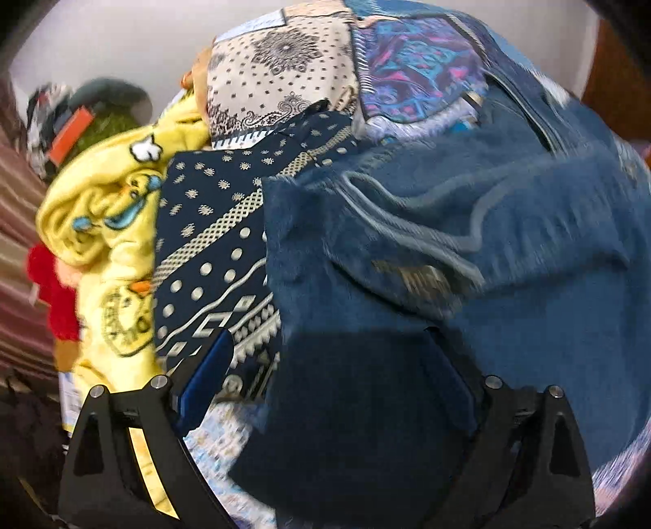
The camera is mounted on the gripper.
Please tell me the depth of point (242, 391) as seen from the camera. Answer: 136 mm
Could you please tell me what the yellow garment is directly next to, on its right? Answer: It is next to a dark navy cloth with a white pattern.
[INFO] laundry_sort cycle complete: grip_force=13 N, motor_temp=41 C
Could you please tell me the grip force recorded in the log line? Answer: 13 N
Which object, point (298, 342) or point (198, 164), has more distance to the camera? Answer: point (198, 164)
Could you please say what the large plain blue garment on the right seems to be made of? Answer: It seems to be made of denim.
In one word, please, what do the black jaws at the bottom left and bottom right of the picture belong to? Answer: Gripper
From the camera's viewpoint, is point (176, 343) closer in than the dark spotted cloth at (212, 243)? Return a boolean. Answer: true
